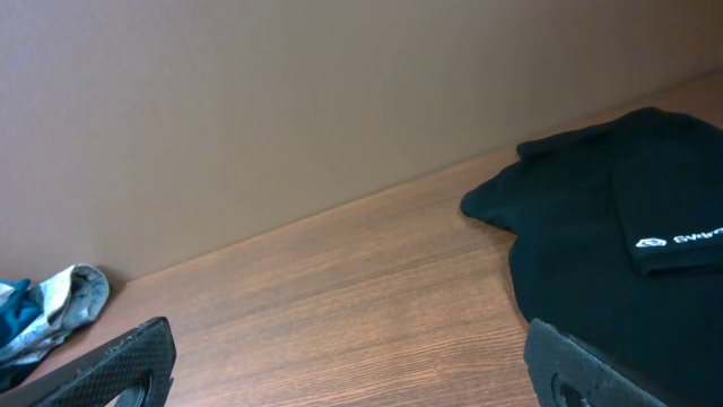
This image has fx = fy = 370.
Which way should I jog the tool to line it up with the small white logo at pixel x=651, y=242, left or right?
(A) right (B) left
A
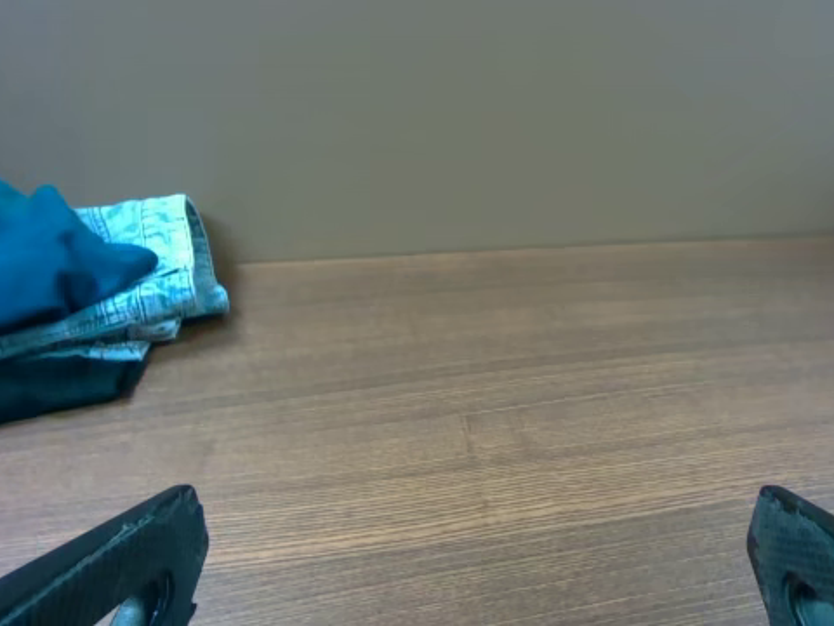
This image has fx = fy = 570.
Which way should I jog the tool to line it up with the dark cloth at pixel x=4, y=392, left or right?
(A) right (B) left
B
